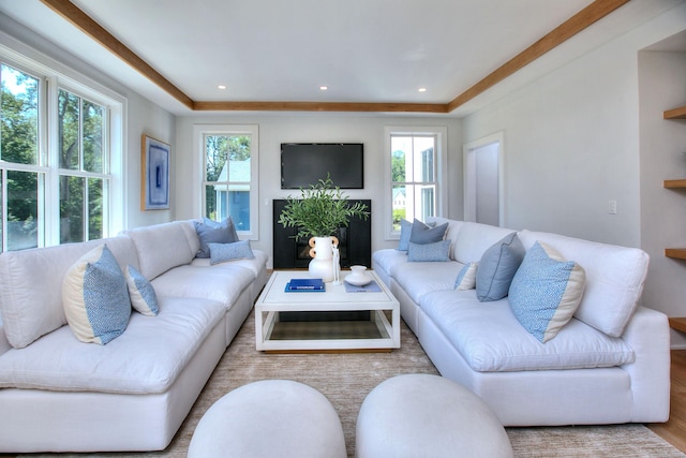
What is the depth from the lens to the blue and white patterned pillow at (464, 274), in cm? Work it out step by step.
Edge pixels: (467, 263), (467, 290)
Actual size across the view ≈ 19.6 cm
Size in the image = 290 - 263 = 27 px
Focal length ≈ 340 px
Distance from the camera = focal length × actual size / size in the image = 340 × 19.6 / 27 = 246.8 cm
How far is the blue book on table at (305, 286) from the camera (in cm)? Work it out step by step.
Edge pixels: (285, 285), (325, 285)
Actual size across the view ≈ 31.8 cm
Size in the image = 325 - 285 = 40 px
Distance from the camera = focal length × actual size / size in the image = 340 × 31.8 / 40 = 270.3 cm
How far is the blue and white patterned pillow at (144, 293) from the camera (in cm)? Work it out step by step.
Edge pixels: (133, 266), (145, 315)
Actual size across the view ≈ 29.2 cm
Size in the image = √((145 - 133)² + (315 - 266)²) = 50 px
Distance from the camera = focal length × actual size / size in the image = 340 × 29.2 / 50 = 198.6 cm
